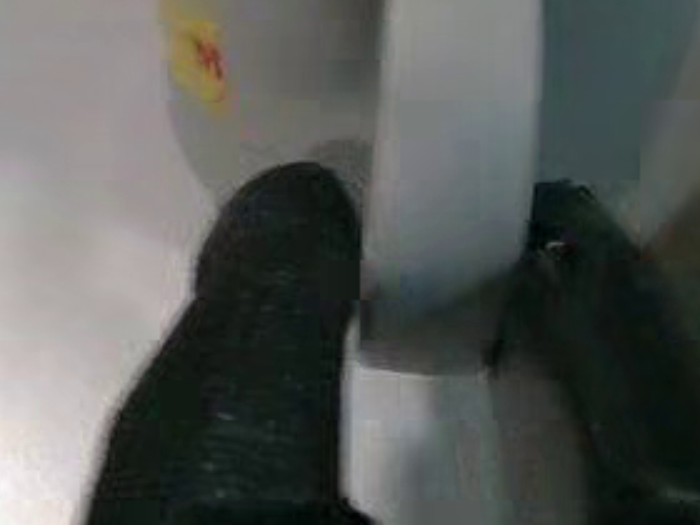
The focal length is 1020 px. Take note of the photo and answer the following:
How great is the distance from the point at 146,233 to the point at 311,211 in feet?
0.286

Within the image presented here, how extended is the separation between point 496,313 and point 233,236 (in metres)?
0.022

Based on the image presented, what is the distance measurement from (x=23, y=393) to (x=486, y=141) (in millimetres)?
98

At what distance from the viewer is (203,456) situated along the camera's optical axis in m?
0.063

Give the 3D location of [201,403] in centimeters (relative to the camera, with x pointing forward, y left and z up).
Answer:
(6.5, 0.9, -0.9)

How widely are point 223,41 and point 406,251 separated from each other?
54mm

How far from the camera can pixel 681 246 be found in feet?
0.528

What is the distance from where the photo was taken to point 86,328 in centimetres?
15.5

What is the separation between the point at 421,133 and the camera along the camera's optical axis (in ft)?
0.246

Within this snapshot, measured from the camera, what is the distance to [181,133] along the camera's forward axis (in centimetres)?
15.9

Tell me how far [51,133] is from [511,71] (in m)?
0.116

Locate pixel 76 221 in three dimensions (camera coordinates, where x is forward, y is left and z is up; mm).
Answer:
(164, 44, 7)

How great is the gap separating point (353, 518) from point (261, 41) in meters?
0.066

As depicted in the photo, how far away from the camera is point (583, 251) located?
76mm

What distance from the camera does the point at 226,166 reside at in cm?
14.3

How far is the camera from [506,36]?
77 mm

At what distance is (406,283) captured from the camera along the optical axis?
3.15 inches

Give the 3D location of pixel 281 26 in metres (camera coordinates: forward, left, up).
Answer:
(0.112, 0.008, 0.026)
